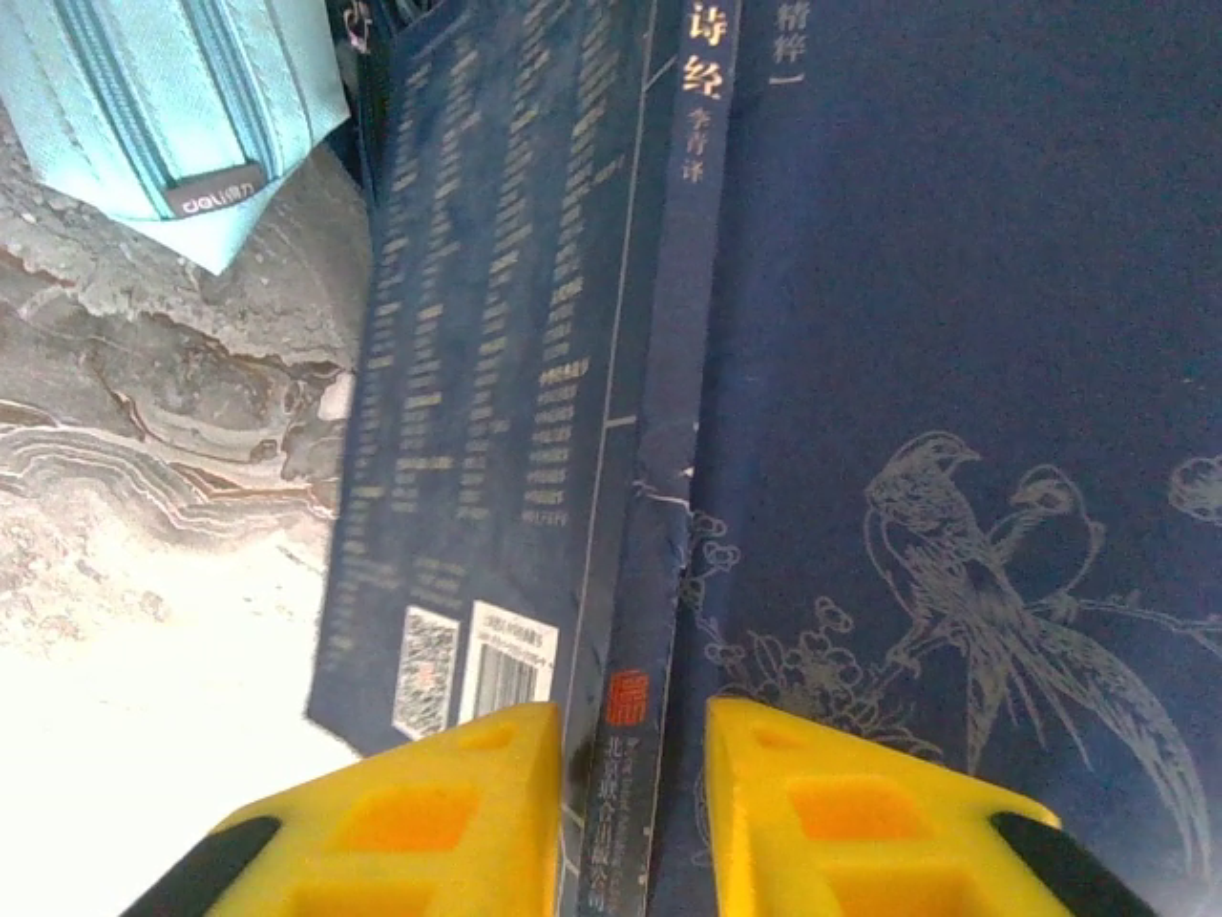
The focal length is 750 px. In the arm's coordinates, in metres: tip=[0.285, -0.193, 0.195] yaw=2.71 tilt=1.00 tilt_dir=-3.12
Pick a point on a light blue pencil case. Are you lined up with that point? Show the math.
Light blue pencil case: at (184, 104)
Where the gripper would land if it went straight down: (631, 741)
Gap right in the image ≈ 0.005 m, after correcting for the viewing angle (in raw pixels, the point is left of the landing spot)
Gap up in the image ≈ 0.108 m
Image right, in the arm's axes = (cos(yaw), sin(yaw)) = (cos(2.71), sin(2.71)) = (-0.908, 0.418)
Image up, in the arm's axes = (-sin(yaw), cos(yaw)) = (-0.418, -0.908)
Move = gap right × image right + gap up × image up = 0.005 × (-0.908, 0.418) + 0.108 × (-0.418, -0.908) = (-0.050, -0.096) m
Goal = tip + move = (0.285, -0.193) + (-0.050, -0.096) = (0.235, -0.289) m
Length of the move = √((-0.050)² + (-0.096)²) = 0.108 m
Lined up (within 0.02 m)? 0.108 ≥ 0.02, so no
